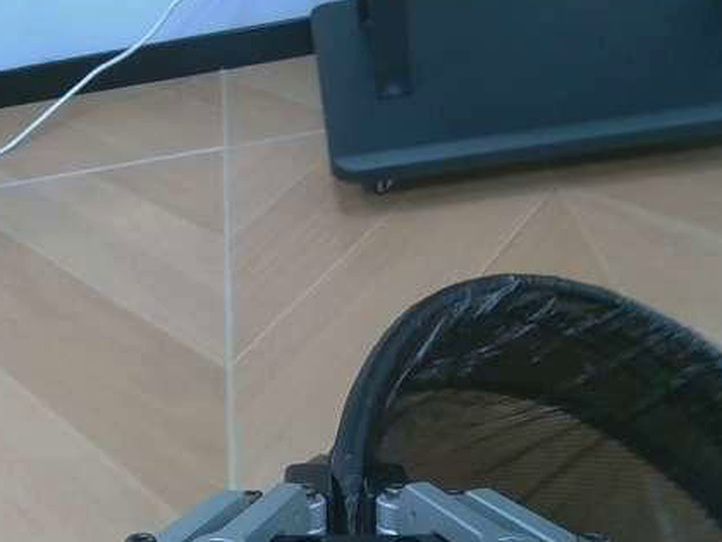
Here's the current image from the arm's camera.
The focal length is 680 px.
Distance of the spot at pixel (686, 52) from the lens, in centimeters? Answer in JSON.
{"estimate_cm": 86.0}
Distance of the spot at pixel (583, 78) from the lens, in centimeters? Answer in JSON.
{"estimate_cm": 83.8}
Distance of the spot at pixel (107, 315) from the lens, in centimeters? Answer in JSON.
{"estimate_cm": 73.5}
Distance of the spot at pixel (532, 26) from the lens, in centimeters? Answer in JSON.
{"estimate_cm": 94.2}
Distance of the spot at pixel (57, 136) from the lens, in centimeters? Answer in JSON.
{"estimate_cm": 102.6}
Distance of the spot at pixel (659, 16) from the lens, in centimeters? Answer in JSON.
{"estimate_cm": 93.0}
